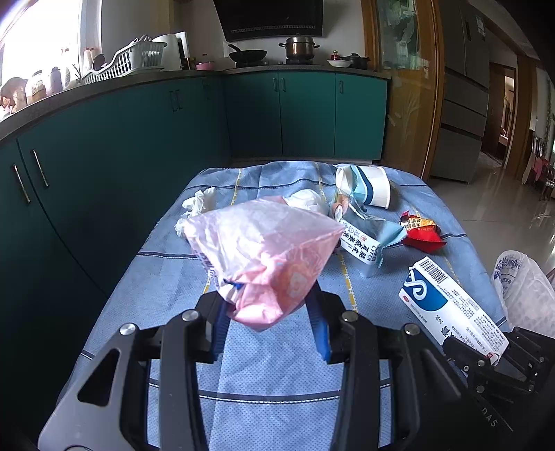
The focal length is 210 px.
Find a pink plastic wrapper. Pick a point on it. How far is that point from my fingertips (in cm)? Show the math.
Where the fingertips would meet: pixel (268, 278), depth ≈ 13.1 cm
Pink plastic wrapper: pixel (266, 251), depth ≈ 7.7 cm
Ahead = object depth - fingertip depth = 7.7 - 13.1 = -5.4 cm
Right of the fingertips ≈ 0.0 cm
Down from the fingertips ≈ -2.5 cm
Straight-line distance = √(ahead² + right² + down²) = √((-5.4)² + 0.0² + (-2.5)²) = 6.0 cm
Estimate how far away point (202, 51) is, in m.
1.511
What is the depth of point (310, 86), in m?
1.318
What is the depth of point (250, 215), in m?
0.096
